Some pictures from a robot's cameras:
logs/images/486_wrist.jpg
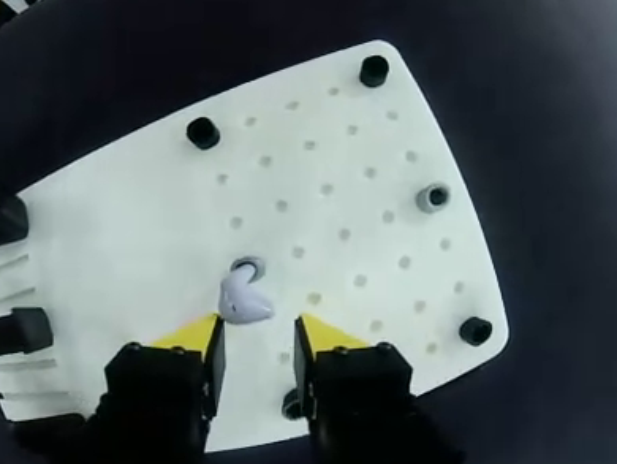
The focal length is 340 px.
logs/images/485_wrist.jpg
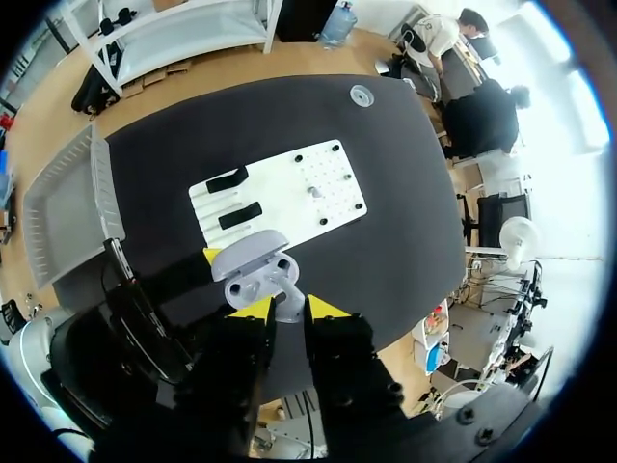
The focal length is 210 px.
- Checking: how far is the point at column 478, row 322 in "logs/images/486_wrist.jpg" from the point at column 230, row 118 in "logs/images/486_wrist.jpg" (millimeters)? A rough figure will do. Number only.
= 140
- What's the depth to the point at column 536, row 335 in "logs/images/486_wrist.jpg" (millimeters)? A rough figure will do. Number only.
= 138
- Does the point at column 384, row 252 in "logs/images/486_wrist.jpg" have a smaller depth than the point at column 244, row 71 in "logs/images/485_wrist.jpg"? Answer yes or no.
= Yes
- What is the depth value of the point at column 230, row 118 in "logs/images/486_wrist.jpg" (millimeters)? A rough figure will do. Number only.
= 140
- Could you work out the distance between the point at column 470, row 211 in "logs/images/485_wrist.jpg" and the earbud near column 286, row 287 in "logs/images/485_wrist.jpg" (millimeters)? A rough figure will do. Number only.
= 2478
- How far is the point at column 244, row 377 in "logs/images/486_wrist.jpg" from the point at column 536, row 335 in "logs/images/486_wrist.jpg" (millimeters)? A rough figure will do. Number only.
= 145
